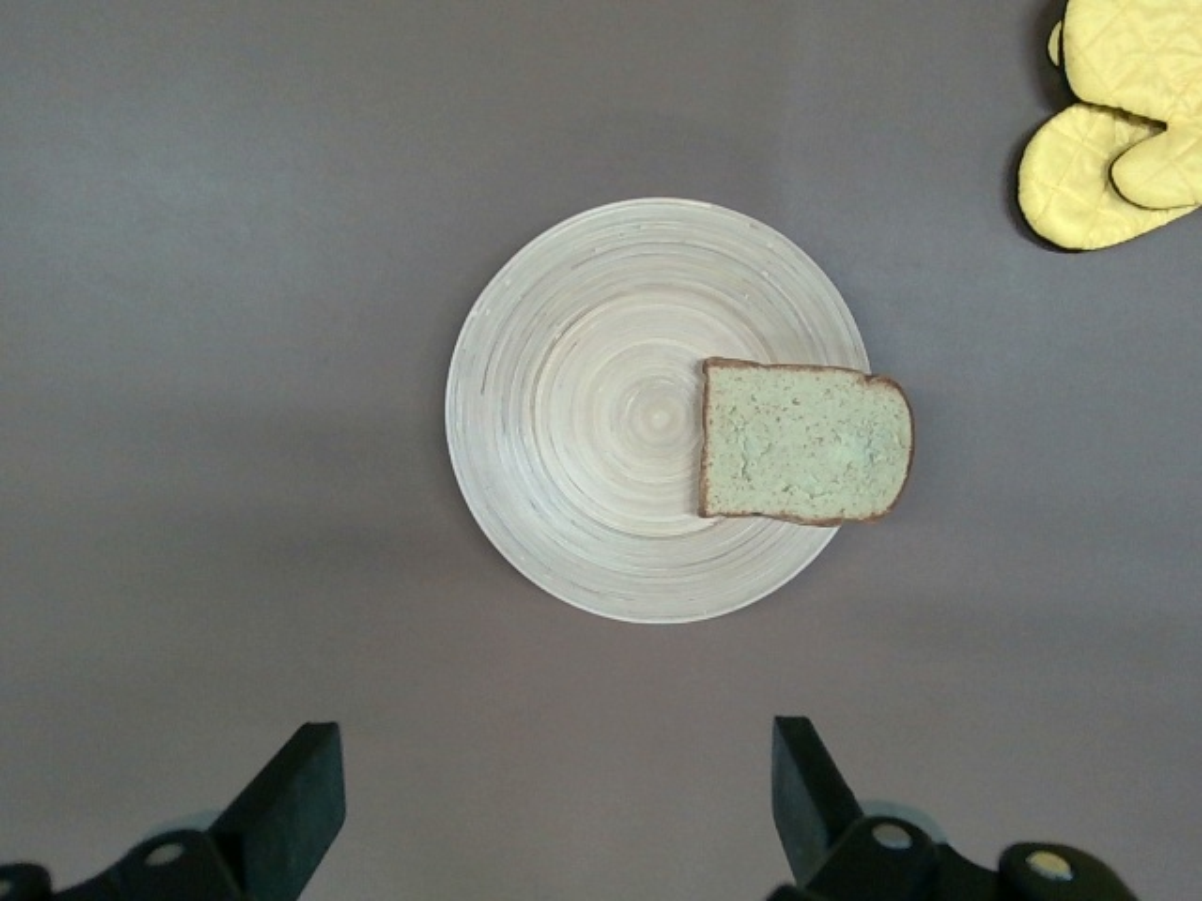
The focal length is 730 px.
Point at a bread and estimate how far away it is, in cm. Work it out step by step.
Location: (808, 445)
Edge pixels: (705, 437), (911, 452)
Apparent size = √((911 − 705)² + (452 − 437)²) = 207 px
True size ≈ 13.8 cm
Depth = focal length × true size ÷ apparent size = 730 × 13.8 ÷ 207 = 48.7 cm
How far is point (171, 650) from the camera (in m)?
0.581
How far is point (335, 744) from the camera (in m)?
0.147
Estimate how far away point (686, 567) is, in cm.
54.2
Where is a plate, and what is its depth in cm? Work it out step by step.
Location: (573, 385)
Edge pixels: (609, 617), (691, 201)
Apparent size = √((691 − 609)² + (617 − 201)²) = 424 px
True size ≈ 29.9 cm
Depth = focal length × true size ÷ apparent size = 730 × 29.9 ÷ 424 = 51.5 cm
